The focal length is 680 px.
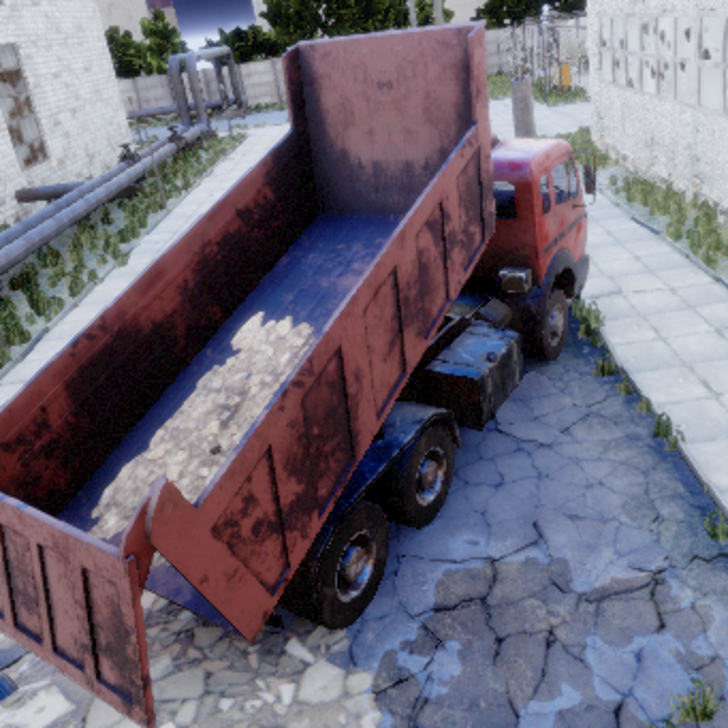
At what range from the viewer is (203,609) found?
21.5 ft

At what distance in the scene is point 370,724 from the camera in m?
6.92

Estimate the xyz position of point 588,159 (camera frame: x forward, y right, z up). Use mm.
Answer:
(22572, 7916, 7253)

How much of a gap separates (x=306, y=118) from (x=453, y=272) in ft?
12.1

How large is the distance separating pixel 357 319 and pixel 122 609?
2.99 meters

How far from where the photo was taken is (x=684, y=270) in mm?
14397

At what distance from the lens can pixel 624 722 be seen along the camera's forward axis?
6.45 metres

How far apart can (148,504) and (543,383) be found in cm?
770

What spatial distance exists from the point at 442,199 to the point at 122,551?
475 centimetres

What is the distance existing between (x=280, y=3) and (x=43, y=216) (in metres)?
38.7

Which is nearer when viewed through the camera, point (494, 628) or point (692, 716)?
point (692, 716)

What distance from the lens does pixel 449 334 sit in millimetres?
9998

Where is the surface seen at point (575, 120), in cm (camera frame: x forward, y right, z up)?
(3151, 1050, 1210)

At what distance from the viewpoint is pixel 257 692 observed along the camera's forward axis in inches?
285

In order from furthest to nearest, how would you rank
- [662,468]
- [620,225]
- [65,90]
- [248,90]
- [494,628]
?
[248,90] > [65,90] > [620,225] > [662,468] > [494,628]

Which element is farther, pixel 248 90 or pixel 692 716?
pixel 248 90

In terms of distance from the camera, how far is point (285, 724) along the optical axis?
22.8 ft

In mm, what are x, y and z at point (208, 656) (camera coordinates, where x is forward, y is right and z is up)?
(7798, -1541, -2878)

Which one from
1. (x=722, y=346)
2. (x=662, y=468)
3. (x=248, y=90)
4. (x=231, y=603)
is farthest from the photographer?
(x=248, y=90)

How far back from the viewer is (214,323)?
9261mm

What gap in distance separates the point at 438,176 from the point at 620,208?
13.2m

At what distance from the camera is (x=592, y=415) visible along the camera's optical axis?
411 inches
